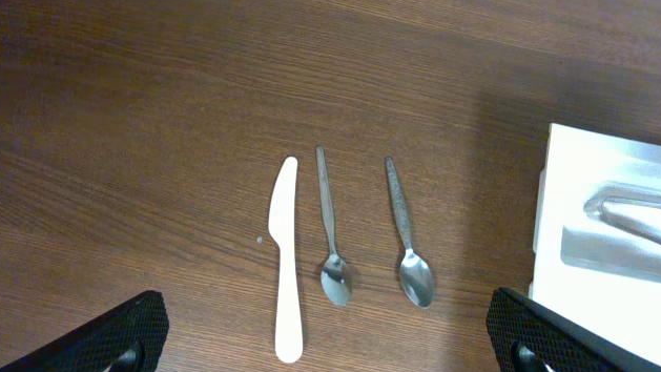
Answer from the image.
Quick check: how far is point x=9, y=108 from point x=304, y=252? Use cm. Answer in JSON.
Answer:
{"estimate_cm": 30}
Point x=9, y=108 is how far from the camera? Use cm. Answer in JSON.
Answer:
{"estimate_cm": 31}
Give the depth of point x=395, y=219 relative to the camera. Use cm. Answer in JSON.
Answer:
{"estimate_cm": 31}
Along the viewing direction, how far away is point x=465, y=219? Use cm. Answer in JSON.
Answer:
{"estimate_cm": 31}
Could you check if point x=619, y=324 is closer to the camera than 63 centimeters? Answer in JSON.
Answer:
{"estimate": true}
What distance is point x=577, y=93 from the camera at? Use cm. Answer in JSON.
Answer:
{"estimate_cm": 34}
